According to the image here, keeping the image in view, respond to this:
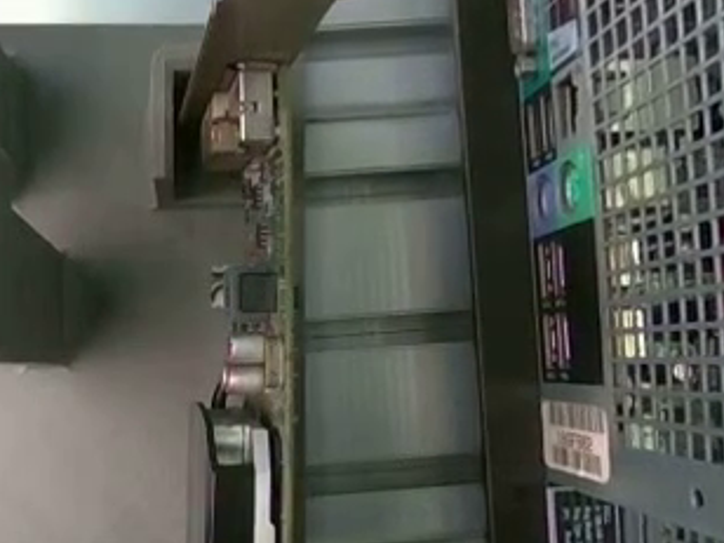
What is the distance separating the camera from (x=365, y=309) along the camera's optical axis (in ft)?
0.848

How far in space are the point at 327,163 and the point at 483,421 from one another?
82 millimetres

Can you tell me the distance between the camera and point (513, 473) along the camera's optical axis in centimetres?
24.4

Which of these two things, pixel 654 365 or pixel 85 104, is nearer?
pixel 654 365

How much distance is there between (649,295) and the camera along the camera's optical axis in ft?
0.625

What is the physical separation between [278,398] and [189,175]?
0.256ft

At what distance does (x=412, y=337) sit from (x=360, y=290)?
0.019m

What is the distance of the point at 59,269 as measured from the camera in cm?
22.4

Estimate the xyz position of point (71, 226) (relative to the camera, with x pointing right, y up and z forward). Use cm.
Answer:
(-7.7, 1.2, 24.2)

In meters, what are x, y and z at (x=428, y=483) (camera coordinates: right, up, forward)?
(0.018, -0.059, 0.257)

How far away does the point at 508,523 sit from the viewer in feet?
0.798

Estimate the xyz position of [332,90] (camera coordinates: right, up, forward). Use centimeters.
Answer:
(-0.9, 4.9, 26.3)

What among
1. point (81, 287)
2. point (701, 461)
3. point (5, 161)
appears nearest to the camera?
point (5, 161)

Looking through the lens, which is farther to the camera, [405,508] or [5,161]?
[405,508]

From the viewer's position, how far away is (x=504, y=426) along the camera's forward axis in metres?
0.245

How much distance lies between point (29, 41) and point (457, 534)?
17.8cm

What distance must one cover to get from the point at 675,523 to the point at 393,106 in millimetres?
135

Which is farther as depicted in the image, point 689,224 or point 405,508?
point 405,508

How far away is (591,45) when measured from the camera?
0.699 feet

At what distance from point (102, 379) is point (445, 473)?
9.8cm

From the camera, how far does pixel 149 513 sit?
9.35 inches

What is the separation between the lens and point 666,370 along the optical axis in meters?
0.185

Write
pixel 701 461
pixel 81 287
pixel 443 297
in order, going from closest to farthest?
pixel 701 461 → pixel 81 287 → pixel 443 297
